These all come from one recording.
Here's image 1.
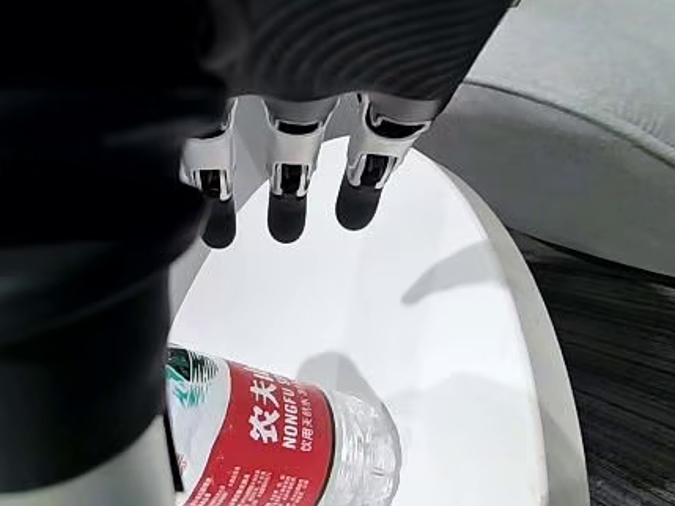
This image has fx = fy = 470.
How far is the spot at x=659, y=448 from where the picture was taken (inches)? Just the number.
24.4
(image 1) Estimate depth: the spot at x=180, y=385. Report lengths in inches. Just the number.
6.0
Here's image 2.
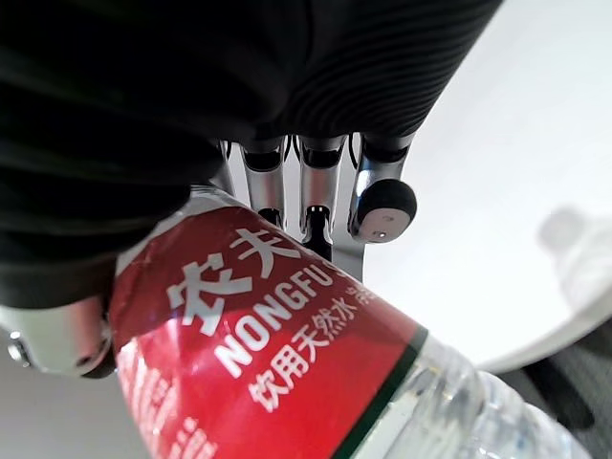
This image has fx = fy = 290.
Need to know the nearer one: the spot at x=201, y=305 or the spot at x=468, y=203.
spot at x=201, y=305
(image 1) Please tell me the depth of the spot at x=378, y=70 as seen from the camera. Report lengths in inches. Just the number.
3.1
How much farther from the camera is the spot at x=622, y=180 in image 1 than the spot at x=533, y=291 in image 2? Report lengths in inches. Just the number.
4.5
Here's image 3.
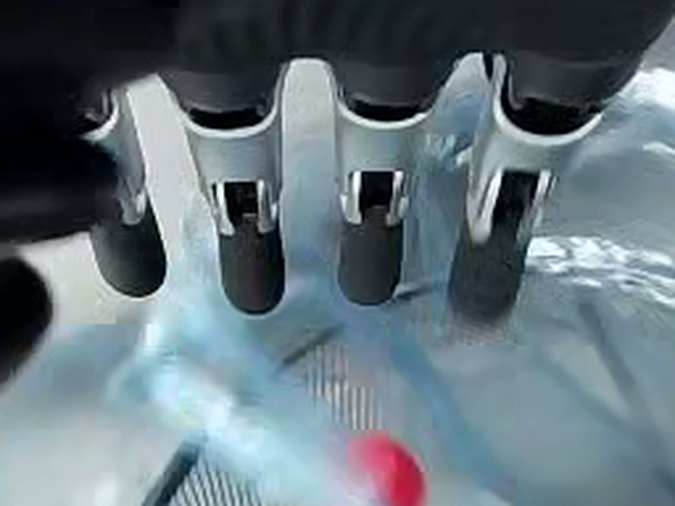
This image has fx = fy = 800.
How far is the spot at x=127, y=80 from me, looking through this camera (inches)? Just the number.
2.8
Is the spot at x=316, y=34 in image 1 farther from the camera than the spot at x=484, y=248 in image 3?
nope
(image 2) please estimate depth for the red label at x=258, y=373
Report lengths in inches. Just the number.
2.4
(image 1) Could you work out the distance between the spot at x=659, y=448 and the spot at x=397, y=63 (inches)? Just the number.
27.9
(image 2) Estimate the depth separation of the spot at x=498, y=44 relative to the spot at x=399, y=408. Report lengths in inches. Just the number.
10.3
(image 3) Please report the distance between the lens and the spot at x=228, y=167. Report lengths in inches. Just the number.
5.9
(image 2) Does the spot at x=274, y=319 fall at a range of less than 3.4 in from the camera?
yep
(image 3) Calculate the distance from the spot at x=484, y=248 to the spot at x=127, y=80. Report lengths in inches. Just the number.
4.0
